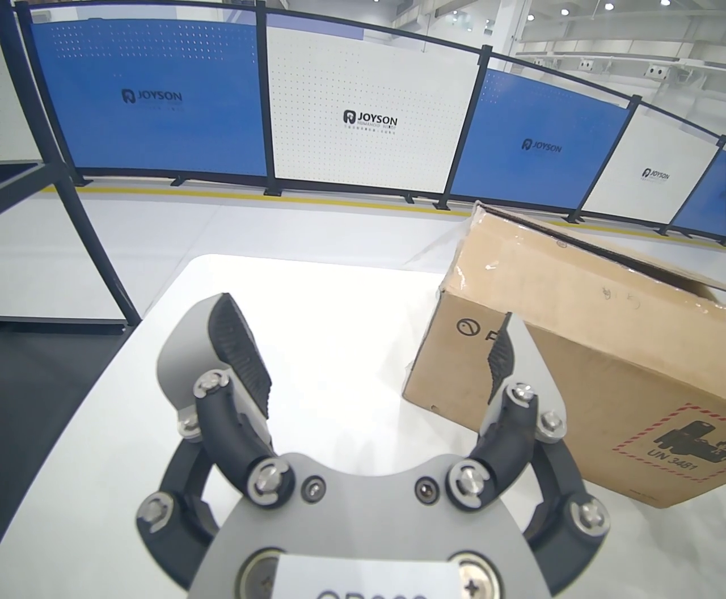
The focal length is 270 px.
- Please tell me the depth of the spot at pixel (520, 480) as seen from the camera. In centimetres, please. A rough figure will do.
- Roughly 26cm from the viewpoint.
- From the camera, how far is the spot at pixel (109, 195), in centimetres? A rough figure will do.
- Close to 178cm.
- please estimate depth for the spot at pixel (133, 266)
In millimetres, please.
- Approximately 1256mm.
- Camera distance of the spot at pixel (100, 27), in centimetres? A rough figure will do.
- The camera is 135cm from the spot at pixel (100, 27).
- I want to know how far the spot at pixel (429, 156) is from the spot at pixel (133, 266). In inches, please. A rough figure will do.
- 81in or so.
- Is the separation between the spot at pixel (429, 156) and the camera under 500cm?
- Yes.
